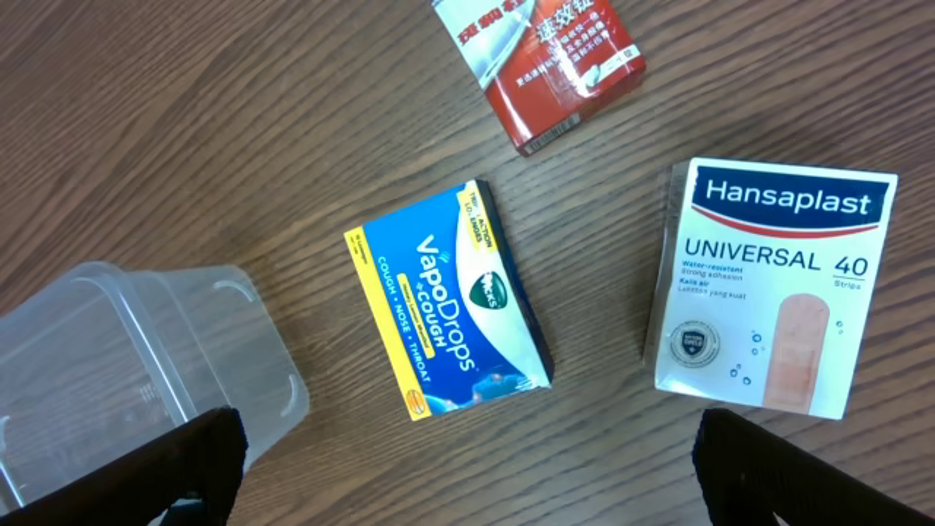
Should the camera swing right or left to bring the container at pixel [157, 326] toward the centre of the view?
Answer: left
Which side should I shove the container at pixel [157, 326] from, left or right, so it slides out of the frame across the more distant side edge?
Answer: left
